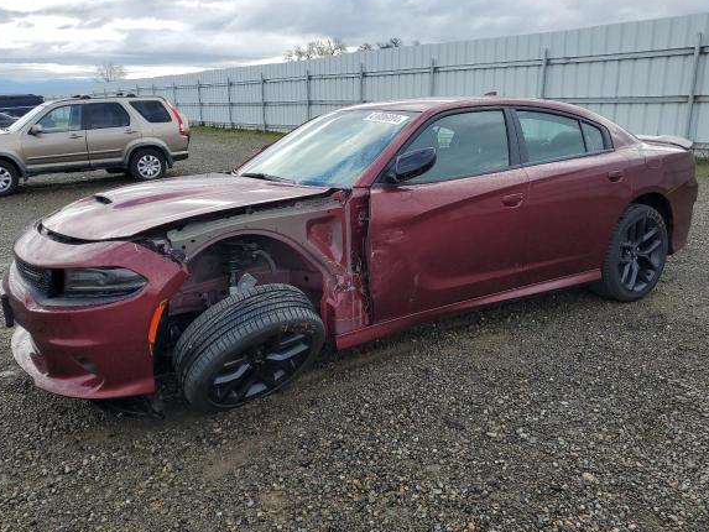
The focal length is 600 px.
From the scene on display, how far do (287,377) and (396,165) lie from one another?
129cm

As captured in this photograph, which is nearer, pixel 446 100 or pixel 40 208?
pixel 446 100

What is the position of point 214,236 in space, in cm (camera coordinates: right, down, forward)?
(-67, -14, 287)

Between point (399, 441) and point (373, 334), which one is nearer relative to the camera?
point (399, 441)

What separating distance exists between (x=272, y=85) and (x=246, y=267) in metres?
21.6

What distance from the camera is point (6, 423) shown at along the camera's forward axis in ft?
9.98

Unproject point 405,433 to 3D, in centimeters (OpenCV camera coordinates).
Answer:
(24, 81, 291)

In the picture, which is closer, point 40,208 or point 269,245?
point 269,245

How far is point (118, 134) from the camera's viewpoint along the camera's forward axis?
11273 mm

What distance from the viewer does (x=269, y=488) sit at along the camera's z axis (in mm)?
2546

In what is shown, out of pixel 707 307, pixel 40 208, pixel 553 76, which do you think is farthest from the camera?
pixel 553 76

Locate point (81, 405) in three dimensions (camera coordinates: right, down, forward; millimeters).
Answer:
(-1471, 749, 3202)

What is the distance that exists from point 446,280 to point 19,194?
32.9 feet

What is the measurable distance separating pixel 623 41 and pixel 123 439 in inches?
508

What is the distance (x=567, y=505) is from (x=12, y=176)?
1110 cm

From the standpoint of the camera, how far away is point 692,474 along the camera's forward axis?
262 centimetres

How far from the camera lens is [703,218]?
778 cm

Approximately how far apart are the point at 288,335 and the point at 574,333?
211 centimetres

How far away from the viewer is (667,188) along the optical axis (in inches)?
183

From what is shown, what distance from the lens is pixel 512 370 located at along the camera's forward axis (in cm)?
356

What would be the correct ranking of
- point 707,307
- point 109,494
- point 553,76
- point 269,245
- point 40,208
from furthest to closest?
point 553,76 → point 40,208 → point 707,307 → point 269,245 → point 109,494

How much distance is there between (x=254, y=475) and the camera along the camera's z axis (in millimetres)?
2624

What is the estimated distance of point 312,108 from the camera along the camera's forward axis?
70.0 ft
